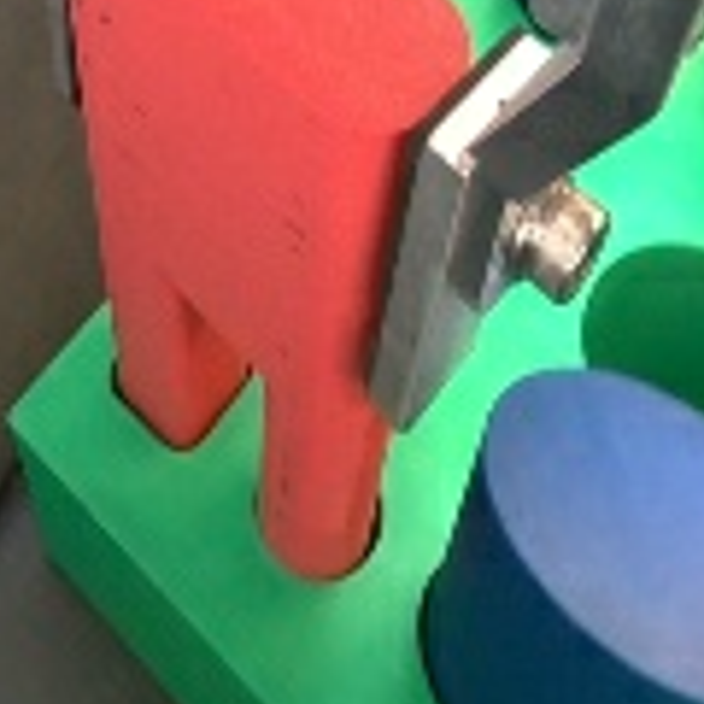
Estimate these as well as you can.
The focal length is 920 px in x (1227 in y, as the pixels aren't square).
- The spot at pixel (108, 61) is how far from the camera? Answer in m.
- 0.15 meters.
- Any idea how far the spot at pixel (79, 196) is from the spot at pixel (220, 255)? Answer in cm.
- 12 centimeters.
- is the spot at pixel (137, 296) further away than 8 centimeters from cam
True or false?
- True.
